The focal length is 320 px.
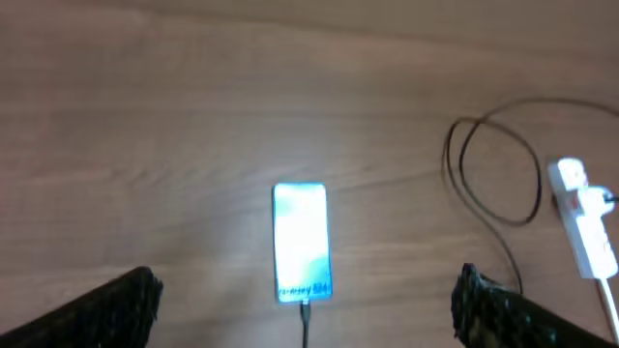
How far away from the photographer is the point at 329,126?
501mm

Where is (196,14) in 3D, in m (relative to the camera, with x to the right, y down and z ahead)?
(-0.181, -0.255, 0.497)

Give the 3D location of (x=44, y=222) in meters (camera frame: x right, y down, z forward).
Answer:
(-0.318, 0.058, 0.373)

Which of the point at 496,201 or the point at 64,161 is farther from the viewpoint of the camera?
the point at 496,201

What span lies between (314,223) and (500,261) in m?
0.322

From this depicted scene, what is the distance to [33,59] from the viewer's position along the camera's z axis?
42.0 centimetres

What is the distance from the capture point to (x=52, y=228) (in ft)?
1.224

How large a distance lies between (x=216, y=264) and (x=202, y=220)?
0.060m

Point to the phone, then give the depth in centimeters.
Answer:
[301, 243], 43.3 centimeters

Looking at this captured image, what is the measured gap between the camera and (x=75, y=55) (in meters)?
0.435

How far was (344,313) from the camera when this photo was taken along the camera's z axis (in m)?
0.429

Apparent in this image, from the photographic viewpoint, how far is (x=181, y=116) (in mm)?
448

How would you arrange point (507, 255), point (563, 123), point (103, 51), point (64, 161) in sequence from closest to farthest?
point (64, 161) < point (103, 51) < point (507, 255) < point (563, 123)

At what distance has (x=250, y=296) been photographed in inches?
15.99

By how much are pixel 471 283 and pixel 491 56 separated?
690mm

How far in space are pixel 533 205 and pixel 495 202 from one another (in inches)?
3.22

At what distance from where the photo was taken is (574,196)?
532mm

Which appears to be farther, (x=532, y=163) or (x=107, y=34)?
(x=532, y=163)
